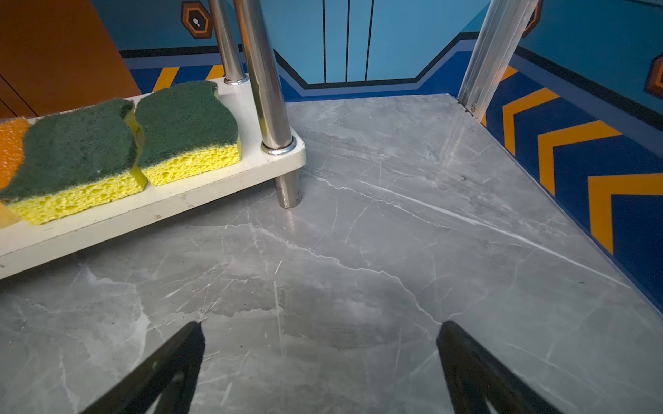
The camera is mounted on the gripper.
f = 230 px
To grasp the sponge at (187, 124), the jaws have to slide left.
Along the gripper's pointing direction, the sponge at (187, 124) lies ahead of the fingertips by 120 mm.
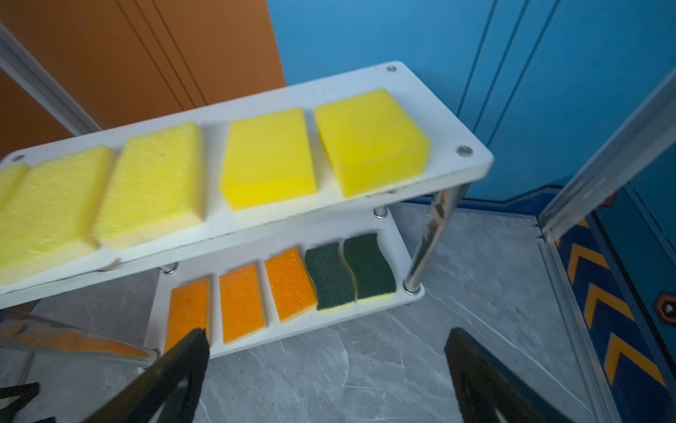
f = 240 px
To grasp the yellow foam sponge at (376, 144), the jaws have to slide right.
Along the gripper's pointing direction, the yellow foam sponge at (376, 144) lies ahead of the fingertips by 111 mm.
